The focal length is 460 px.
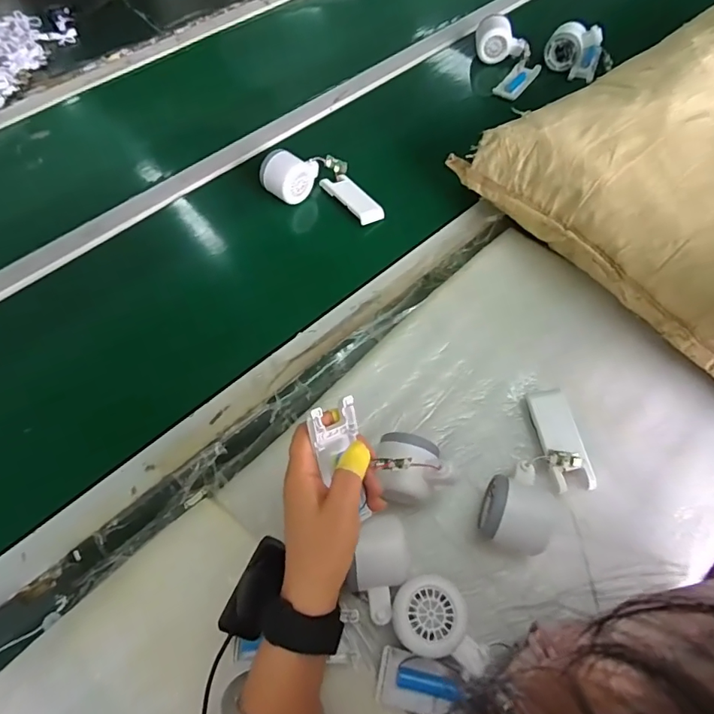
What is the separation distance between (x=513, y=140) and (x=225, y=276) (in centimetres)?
52.1

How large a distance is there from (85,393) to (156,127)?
45.9cm

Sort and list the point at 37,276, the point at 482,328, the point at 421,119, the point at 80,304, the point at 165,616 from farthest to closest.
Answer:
the point at 421,119 → the point at 80,304 → the point at 37,276 → the point at 482,328 → the point at 165,616

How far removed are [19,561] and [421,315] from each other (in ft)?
1.56

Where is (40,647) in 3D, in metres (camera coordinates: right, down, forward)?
(-0.272, 0.250, 0.398)

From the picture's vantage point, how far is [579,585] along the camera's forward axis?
0.41 m

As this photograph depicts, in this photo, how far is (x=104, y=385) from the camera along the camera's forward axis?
738mm

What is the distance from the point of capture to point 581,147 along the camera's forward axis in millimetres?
495

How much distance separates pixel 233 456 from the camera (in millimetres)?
482

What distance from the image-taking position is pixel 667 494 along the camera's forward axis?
44.6 centimetres

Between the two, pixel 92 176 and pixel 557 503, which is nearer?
pixel 557 503

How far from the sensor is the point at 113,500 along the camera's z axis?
1.504 feet

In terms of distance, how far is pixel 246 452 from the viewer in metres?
0.48

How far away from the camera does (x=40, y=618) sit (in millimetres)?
409

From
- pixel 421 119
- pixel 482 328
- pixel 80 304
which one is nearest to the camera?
pixel 482 328

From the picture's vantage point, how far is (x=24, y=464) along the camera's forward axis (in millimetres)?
630

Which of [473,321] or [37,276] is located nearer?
[473,321]

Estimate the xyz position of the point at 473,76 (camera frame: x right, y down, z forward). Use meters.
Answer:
(0.215, -0.517, 0.852)

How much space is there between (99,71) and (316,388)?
2.396 feet

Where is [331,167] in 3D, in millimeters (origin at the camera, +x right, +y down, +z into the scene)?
(-36, -268, 657)

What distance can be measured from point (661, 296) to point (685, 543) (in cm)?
23.9

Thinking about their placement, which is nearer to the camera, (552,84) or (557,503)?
(557,503)

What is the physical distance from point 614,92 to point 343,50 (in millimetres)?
841
